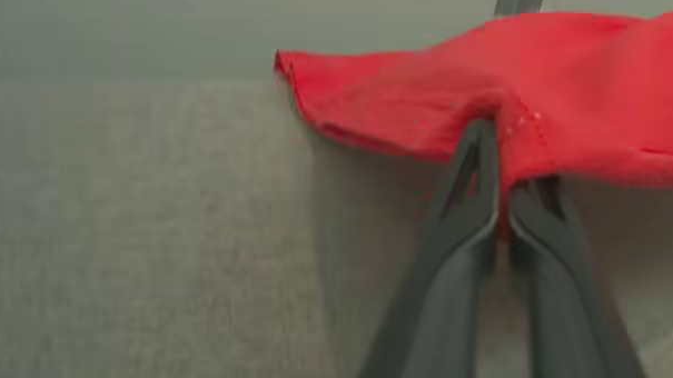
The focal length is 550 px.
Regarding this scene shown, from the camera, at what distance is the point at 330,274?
0.716ft

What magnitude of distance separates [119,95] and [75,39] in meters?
0.284

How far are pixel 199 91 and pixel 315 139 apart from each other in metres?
0.064

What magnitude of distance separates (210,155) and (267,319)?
85 mm

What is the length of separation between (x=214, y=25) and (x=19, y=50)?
0.157 metres

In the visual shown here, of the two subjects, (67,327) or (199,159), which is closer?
(67,327)

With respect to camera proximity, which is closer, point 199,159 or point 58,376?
point 58,376

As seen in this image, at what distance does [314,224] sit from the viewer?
0.769 feet

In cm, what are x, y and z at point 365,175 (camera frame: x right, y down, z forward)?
(1.3, -0.6, 25.2)

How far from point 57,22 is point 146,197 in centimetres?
34.3

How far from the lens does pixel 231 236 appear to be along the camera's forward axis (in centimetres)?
22.9

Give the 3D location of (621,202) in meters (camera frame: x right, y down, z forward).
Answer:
(0.135, 0.009, 0.244)

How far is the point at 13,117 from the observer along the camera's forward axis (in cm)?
26.9

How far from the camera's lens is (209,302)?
0.687 ft

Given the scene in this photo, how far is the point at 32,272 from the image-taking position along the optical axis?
21.6 centimetres

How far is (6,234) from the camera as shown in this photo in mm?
227

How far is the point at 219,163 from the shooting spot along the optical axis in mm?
254

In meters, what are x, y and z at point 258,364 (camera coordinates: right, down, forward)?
(-0.023, 0.056, 0.195)

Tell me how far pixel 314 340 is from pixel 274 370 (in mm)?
15

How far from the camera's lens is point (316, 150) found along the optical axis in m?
0.262
